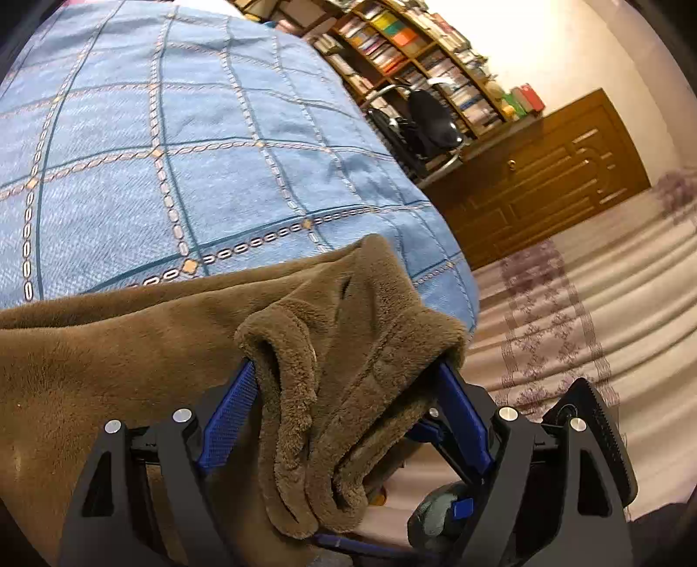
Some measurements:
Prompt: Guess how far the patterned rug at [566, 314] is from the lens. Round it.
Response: About 95 centimeters.

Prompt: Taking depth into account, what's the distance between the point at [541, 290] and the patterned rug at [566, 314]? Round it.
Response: Straight line: 34 centimeters.

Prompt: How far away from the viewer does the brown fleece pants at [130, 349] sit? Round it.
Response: Approximately 9 centimeters.

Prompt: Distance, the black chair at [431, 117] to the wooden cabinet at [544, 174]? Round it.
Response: Estimated: 94 centimeters.

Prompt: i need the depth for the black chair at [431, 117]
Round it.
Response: Approximately 132 centimeters.

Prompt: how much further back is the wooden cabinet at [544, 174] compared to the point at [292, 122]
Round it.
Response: 106 centimeters farther.

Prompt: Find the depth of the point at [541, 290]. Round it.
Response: Around 126 centimeters.

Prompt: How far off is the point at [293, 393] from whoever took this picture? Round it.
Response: 11 centimeters from the camera.

